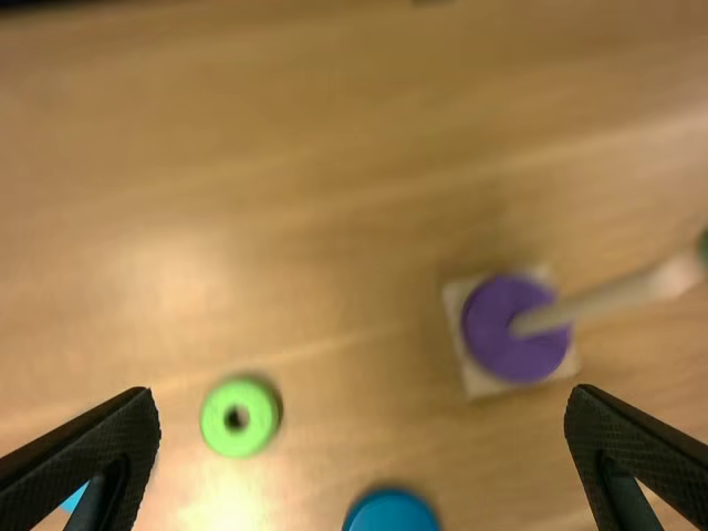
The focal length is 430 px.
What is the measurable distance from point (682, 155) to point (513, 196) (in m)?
0.18

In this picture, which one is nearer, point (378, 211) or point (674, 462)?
point (674, 462)

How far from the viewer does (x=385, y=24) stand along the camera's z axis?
432mm

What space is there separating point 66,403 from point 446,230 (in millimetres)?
325

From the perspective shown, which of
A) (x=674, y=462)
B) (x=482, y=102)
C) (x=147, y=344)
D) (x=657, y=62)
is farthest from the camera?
(x=657, y=62)

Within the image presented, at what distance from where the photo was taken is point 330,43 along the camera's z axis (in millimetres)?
421

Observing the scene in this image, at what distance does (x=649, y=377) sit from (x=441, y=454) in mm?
184

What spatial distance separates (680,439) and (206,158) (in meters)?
0.38

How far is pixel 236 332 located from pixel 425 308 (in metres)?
0.15

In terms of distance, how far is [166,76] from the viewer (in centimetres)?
39.9

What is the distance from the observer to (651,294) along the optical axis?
0.18 metres

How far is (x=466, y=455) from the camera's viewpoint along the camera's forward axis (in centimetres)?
32.4

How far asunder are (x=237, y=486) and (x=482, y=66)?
428 millimetres

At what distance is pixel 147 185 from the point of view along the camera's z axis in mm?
369

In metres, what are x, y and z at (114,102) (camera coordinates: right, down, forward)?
(-0.220, -0.146, 0.389)

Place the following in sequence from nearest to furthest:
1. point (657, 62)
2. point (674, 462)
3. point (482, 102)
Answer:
point (674, 462)
point (482, 102)
point (657, 62)

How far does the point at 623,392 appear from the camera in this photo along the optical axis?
344 millimetres

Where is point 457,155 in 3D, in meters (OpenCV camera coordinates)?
(0.091, -0.098, 0.395)

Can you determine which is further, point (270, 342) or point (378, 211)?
point (378, 211)

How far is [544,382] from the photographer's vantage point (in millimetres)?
343

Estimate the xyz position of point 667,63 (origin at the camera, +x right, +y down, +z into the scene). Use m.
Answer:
(0.320, -0.206, 0.442)

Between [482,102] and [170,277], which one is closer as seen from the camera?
[170,277]

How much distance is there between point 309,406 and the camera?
12.87 inches
